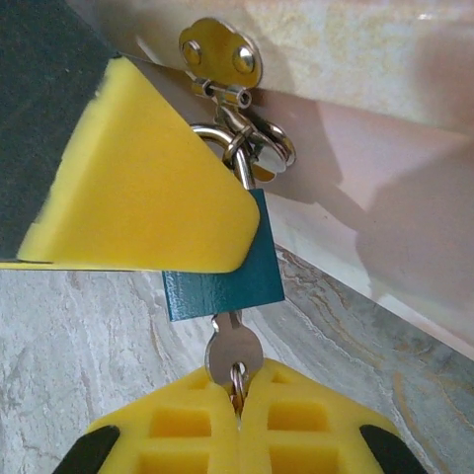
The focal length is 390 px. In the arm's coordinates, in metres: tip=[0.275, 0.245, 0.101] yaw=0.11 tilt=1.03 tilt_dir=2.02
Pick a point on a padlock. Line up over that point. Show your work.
Padlock: pixel (195, 295)
Spot straight below the gripper: (339, 406)
Offset right in the image ≈ 0.003 m
Offset up in the image ≈ 0.014 m
Image right, in the arm's axes = (cos(yaw), sin(yaw)) = (cos(0.11), sin(0.11)) = (0.994, 0.110)
Image up, in the arm's axes = (-sin(yaw), cos(yaw)) = (-0.110, 0.994)
Move = offset right × image right + offset up × image up = 0.003 × (0.994, 0.110) + 0.014 × (-0.110, 0.994) = (0.001, 0.014) m
Goal = tip + move = (0.275, 0.245) + (0.001, 0.014) = (0.276, 0.259) m
Distance to move = √(0.001² + 0.014²) = 0.014 m
Lined up already (within 0.02 m)? 0.014 < 0.02, so yes
